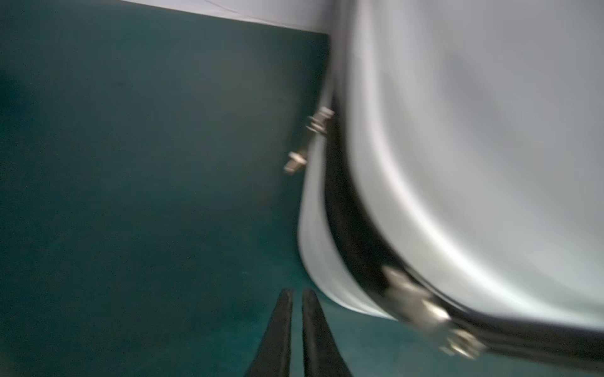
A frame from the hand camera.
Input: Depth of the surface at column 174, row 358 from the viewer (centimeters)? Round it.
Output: About 15 centimeters from the camera.
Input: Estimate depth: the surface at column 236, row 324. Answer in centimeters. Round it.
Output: Its depth is about 16 centimeters.
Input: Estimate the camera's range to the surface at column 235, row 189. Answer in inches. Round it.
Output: Somewhere near 8 inches.
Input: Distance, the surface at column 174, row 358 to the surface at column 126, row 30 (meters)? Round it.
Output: 0.36 meters
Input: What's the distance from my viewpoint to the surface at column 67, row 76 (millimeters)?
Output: I'd estimate 225 millimeters.
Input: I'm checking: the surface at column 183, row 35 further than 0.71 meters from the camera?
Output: Nope.
